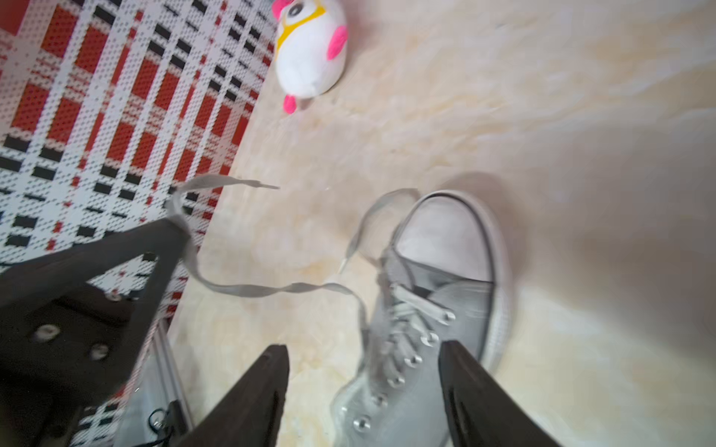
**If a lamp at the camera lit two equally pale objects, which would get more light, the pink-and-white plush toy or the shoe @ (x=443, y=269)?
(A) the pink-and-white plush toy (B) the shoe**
B

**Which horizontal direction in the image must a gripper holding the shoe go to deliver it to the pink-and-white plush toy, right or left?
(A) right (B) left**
B

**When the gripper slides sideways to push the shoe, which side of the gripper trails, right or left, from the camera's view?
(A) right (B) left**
B

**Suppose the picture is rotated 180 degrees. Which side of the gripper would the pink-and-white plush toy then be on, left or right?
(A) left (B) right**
B

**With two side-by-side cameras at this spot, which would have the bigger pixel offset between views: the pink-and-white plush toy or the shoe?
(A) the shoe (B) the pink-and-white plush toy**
A

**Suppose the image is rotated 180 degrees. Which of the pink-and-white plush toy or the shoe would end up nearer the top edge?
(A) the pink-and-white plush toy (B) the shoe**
B

